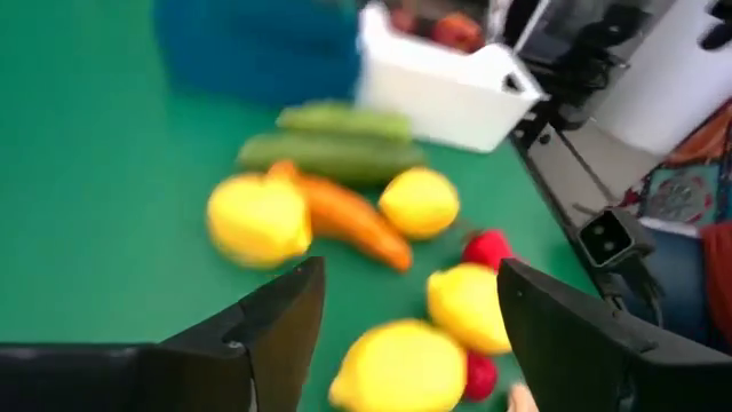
- depth at the carrot at pixel (348,220) (centimeters): 25
- the lemons at pixel (257,218) depth value (centimeters): 21
- depth at the point at (358,223) (centimeters): 26
- the point at (498,25) distance to camera (centimeters): 53
